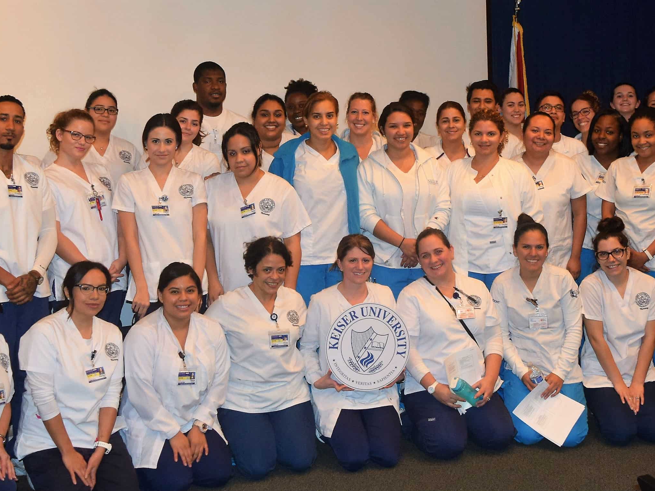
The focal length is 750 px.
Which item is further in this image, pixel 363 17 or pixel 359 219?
pixel 363 17

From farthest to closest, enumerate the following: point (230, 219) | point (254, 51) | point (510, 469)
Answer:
point (254, 51) > point (230, 219) > point (510, 469)

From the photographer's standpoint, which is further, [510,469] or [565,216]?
[565,216]

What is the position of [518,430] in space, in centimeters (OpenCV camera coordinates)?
(95, 92, 366)

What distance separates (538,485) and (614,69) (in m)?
5.70

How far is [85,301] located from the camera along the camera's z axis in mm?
3212

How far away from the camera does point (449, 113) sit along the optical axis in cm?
423

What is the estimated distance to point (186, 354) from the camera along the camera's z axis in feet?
11.1

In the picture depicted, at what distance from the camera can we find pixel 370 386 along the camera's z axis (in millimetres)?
3585

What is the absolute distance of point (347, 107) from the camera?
4522 millimetres

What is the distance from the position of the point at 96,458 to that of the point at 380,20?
430 cm

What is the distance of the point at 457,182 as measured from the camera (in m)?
4.12

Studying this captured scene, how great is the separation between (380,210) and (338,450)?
53.3 inches

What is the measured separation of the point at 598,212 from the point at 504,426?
1.50 m

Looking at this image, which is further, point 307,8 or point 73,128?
point 307,8

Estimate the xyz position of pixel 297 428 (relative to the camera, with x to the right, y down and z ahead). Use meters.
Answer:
(-0.14, 0.86, 3.55)

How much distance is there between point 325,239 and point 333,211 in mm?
157

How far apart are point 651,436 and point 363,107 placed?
7.65ft

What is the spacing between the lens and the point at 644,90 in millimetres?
7790

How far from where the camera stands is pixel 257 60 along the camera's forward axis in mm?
5817

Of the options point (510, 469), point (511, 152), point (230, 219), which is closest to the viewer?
point (510, 469)

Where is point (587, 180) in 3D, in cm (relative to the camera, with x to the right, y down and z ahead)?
(151, -38, 422)

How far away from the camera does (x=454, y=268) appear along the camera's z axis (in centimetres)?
406
